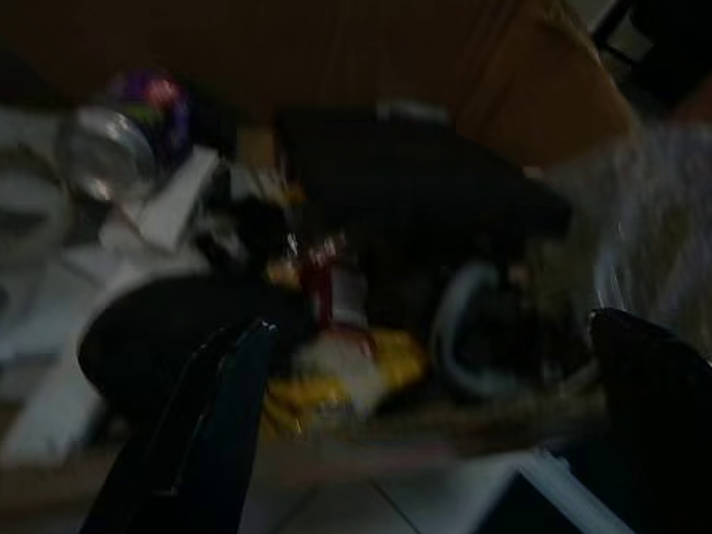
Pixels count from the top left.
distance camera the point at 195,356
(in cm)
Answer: 8.9 cm
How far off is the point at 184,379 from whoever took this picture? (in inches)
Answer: 3.3 in
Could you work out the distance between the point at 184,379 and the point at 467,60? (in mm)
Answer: 311 mm
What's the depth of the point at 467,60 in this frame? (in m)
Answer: 0.342 m
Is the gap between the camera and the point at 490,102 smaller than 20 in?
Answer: yes
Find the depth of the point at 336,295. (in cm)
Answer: 25.2 cm
